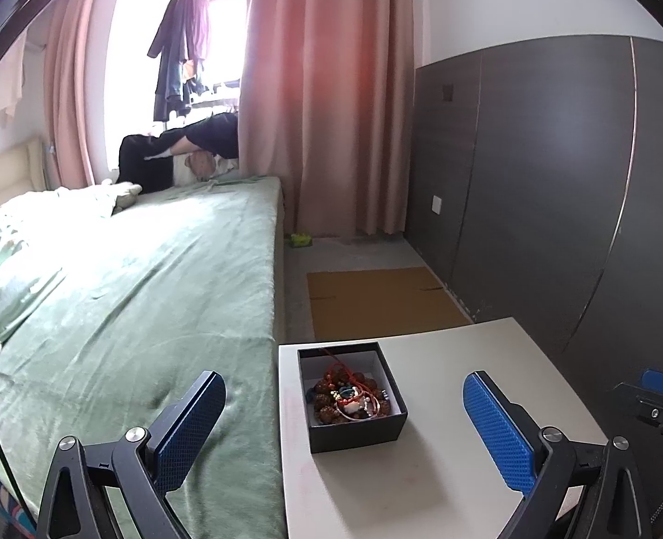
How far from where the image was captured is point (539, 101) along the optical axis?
625 mm

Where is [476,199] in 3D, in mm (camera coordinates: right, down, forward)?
(608, -304, 1079)

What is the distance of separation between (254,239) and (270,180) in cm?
80.2

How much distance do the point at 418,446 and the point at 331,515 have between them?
0.128 metres

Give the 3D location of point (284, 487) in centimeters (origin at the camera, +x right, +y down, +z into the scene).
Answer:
(-5.1, 22.2, 23.1)

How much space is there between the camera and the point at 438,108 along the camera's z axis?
1.270m

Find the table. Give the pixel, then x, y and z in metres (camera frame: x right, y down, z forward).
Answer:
[434,492], at (0.106, 0.232, 0.219)

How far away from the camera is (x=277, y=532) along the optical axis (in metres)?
0.184

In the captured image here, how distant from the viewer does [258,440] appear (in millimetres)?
283

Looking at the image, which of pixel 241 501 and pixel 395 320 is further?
pixel 395 320

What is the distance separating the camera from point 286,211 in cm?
173.6

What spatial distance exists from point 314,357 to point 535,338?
2.675ft

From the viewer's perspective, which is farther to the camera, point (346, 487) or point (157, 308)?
point (157, 308)

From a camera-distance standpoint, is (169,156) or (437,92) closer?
(437,92)

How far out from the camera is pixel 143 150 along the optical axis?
141.6 centimetres

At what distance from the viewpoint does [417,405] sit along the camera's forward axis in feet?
1.081

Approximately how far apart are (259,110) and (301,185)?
1.699ft

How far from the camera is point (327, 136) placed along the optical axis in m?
1.507
